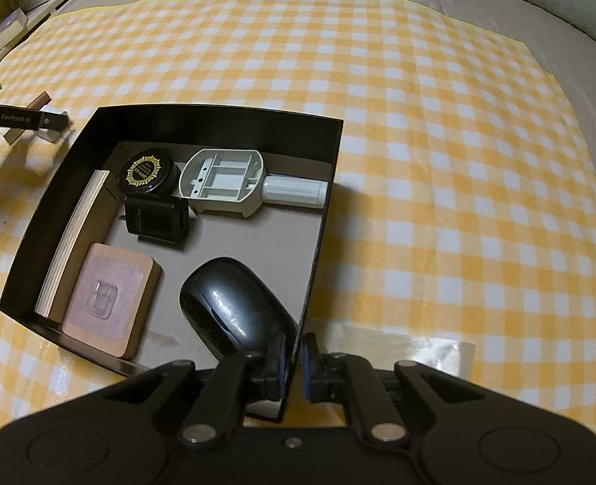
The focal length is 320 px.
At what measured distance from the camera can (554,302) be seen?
20.3 cm

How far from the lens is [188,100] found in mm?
303

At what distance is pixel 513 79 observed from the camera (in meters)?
0.325

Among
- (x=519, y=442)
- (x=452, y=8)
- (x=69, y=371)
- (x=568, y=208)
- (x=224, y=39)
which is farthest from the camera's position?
(x=452, y=8)

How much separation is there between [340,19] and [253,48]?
132mm

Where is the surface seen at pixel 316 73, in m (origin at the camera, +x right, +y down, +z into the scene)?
(0.020, -0.181, 0.311)

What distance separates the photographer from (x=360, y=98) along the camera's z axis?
29.1 cm

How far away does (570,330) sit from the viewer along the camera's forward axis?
0.192 m

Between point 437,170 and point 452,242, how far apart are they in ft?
0.222

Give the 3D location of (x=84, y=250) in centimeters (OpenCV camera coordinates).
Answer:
(-16.3, 0.4, 20.7)

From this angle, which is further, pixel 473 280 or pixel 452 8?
pixel 452 8

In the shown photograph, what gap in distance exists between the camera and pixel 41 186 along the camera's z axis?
259 millimetres

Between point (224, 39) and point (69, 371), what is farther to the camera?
point (224, 39)

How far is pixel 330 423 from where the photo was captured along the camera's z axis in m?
0.173

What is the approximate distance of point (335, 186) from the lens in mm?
248

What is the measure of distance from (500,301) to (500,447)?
0.652ft

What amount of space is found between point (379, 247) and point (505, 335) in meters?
0.118

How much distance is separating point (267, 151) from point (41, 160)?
0.900 feet

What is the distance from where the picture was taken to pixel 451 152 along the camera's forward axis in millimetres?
264

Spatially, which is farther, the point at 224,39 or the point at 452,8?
the point at 452,8

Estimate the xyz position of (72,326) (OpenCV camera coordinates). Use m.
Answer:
(-0.164, 0.058, 0.187)

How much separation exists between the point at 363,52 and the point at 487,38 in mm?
242

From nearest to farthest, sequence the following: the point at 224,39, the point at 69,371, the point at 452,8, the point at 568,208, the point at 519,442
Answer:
the point at 519,442 < the point at 69,371 < the point at 568,208 < the point at 224,39 < the point at 452,8
